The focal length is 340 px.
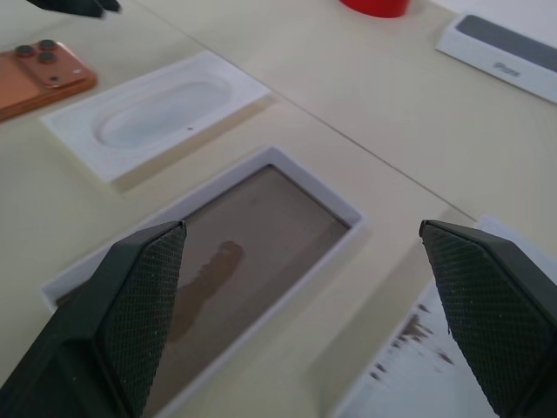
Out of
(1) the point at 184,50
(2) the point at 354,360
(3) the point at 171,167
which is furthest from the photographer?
(1) the point at 184,50

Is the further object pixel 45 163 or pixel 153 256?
pixel 45 163

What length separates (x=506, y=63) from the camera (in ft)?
1.231

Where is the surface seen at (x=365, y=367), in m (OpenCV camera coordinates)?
(0.047, 0.080, 0.173)

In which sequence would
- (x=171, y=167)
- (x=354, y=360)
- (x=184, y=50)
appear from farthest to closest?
(x=184, y=50) → (x=171, y=167) → (x=354, y=360)

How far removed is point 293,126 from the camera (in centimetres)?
28.8

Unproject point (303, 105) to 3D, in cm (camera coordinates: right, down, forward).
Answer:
(2.6, -9.2, 30.7)

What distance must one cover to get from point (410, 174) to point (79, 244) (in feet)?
0.778

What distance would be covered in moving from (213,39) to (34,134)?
0.651ft

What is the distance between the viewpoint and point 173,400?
154mm

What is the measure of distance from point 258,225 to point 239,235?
0.015 meters

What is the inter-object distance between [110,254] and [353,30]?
1.460ft

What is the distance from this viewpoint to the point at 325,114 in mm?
304

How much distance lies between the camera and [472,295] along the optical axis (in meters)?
0.077

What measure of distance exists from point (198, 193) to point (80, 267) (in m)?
0.081

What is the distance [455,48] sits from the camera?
39.4 centimetres

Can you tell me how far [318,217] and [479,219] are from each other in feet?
0.401

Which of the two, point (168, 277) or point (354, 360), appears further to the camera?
point (354, 360)

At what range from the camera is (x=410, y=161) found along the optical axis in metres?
0.280

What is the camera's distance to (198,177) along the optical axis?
0.796 ft

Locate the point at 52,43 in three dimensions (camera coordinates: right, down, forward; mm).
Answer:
(-205, -153, 314)

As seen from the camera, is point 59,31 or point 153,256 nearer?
point 153,256

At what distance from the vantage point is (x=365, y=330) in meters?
0.187
